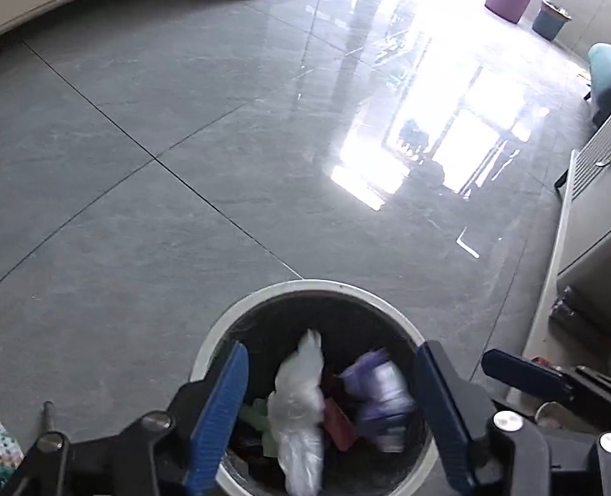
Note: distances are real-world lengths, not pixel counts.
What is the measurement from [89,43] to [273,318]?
1.197 metres

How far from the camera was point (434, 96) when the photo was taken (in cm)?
117.3

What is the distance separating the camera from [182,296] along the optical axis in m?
0.632

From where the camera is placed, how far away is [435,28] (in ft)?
5.187

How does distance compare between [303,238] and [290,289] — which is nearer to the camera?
[290,289]

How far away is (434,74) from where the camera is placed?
4.173ft

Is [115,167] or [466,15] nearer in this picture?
[115,167]

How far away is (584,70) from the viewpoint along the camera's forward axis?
6.959 feet

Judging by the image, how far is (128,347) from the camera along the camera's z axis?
22.13 inches

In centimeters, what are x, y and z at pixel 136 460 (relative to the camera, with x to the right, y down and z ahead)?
(-3.8, 4.7, 6.9)

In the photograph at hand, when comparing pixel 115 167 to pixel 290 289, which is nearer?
pixel 290 289

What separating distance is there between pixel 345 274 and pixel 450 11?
2023 mm

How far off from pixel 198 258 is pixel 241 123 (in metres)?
0.393

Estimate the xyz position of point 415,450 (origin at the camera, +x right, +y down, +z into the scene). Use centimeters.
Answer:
(10.7, 20.4, 33.1)

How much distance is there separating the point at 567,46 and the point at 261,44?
2959 millimetres

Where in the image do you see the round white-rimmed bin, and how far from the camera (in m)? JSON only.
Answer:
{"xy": [239, 321], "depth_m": 0.355}

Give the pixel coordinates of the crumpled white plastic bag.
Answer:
[297,420]

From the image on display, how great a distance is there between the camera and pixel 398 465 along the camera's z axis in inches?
13.25

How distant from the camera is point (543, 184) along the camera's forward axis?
3.450 ft
